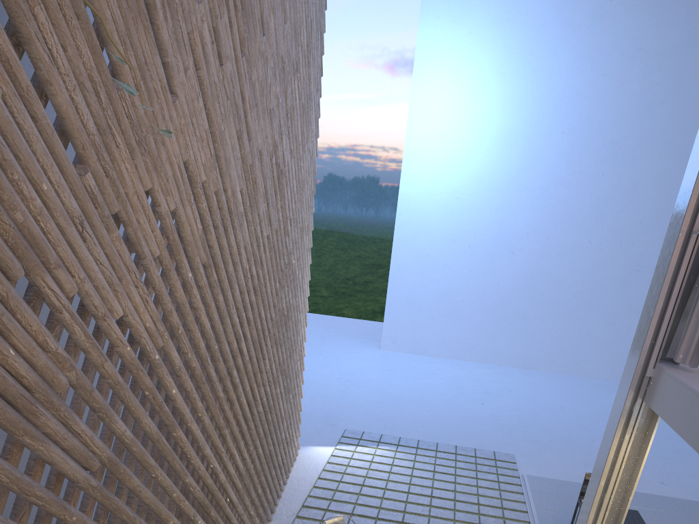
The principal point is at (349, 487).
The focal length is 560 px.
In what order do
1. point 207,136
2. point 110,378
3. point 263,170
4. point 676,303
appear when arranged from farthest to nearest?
point 263,170
point 676,303
point 207,136
point 110,378

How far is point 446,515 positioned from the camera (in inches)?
154

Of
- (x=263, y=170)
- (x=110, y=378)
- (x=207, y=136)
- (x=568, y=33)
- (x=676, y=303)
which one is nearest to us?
(x=110, y=378)

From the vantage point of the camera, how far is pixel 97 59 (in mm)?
997

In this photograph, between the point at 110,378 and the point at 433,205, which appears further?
the point at 433,205

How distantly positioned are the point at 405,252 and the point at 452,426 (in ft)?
11.9

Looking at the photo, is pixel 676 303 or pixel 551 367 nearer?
pixel 676 303

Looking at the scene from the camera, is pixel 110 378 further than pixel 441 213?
No

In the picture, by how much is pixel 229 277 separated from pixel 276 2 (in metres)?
1.15

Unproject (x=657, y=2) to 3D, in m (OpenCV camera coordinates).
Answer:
(3.54, -5.59, 6.46)

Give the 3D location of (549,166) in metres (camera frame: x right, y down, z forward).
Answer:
(2.60, -4.18, 7.30)

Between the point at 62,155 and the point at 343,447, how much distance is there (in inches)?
156

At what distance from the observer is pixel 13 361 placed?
857 millimetres

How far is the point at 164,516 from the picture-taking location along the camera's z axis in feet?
5.30

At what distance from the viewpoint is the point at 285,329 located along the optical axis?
339 cm

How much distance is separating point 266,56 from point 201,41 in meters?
0.83

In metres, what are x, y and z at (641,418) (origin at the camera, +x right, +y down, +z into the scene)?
(1.28, -0.30, 2.46)

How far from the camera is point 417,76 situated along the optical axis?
23.5 ft

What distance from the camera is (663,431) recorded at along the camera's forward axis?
622 centimetres

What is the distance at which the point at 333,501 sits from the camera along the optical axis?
396 centimetres

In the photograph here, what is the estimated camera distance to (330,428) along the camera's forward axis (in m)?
5.29

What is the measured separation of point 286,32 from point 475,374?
18.8ft

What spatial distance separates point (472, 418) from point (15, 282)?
213 inches
